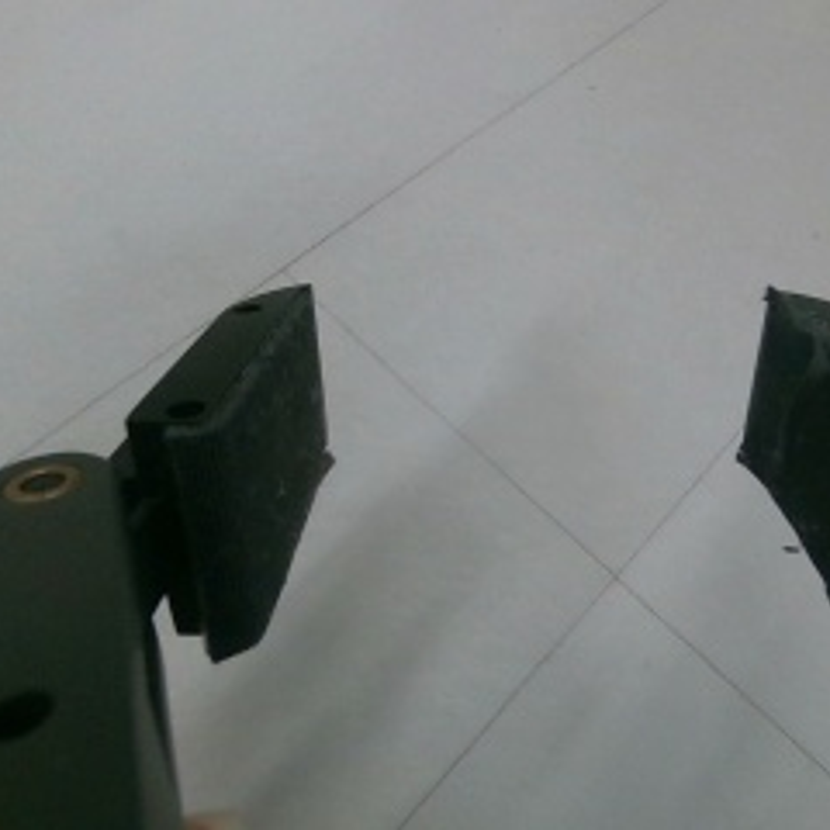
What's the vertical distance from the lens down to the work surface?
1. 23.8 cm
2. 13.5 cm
2. 13.5 cm
